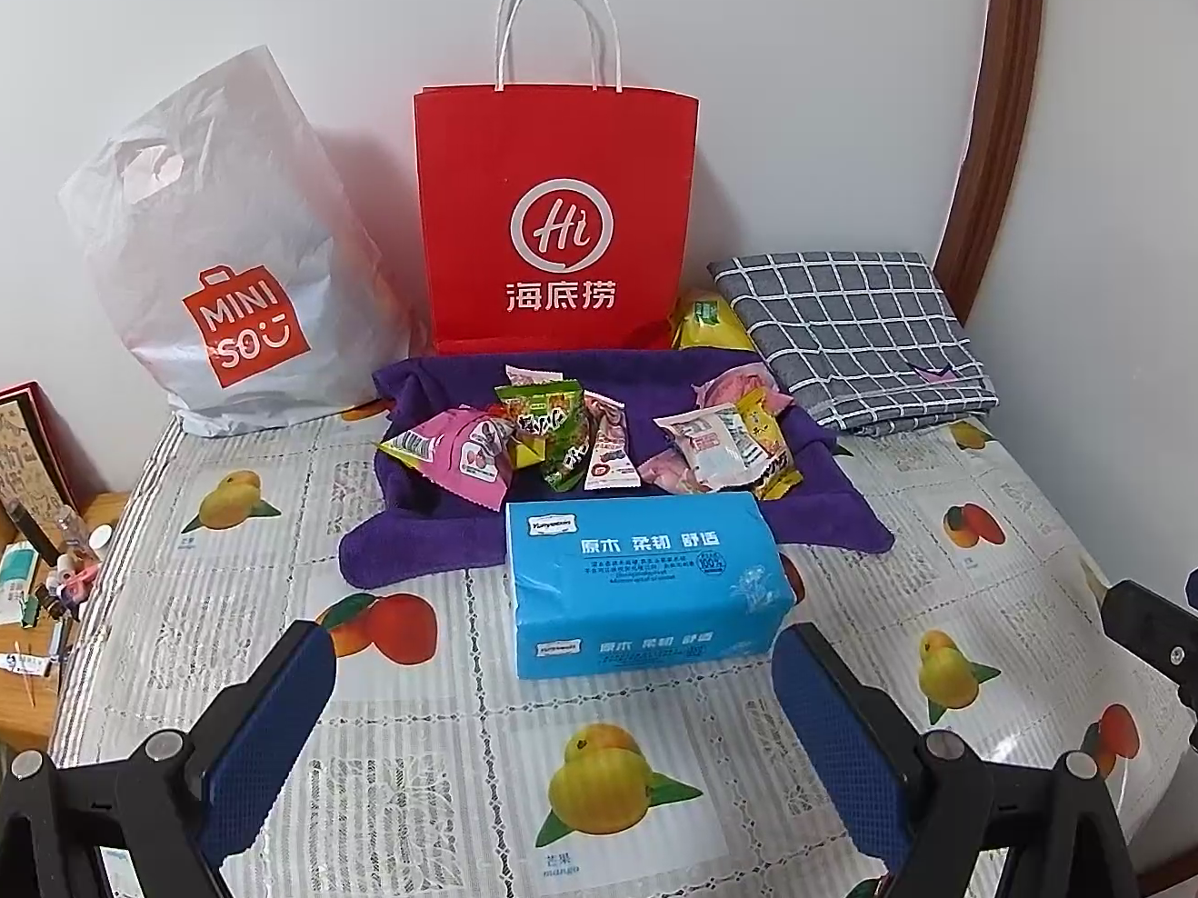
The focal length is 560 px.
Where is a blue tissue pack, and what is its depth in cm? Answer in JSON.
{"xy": [615, 581], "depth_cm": 28.3}
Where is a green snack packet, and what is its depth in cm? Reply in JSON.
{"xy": [550, 409], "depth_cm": 39.5}
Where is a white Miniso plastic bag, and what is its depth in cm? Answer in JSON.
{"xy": [232, 257], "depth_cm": 34.3}
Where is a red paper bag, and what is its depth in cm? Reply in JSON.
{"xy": [554, 195], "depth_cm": 40.4}
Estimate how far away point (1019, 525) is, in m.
0.39
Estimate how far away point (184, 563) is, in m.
0.35
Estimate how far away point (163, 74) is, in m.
0.33
